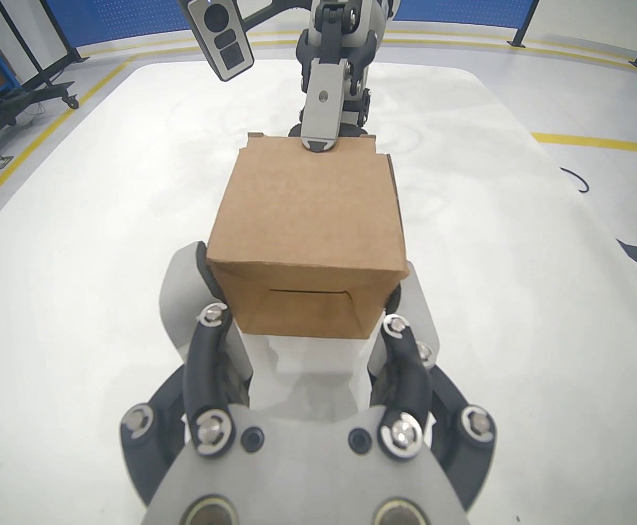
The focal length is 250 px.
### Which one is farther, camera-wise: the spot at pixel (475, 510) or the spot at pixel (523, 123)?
the spot at pixel (523, 123)

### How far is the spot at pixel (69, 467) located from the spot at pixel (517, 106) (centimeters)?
238.6 centimeters

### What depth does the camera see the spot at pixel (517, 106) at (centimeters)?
161.8 centimeters

